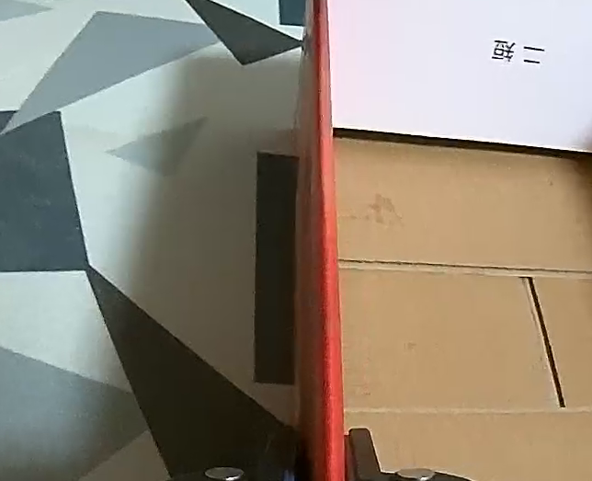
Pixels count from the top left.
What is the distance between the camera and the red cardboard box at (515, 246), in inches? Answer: 13.1in
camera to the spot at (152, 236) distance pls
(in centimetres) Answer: 32.3cm
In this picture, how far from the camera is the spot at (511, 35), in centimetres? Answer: 33.9cm
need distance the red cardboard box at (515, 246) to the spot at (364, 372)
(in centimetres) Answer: 11.2cm
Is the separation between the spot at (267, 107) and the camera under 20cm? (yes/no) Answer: no
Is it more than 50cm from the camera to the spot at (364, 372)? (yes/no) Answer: no
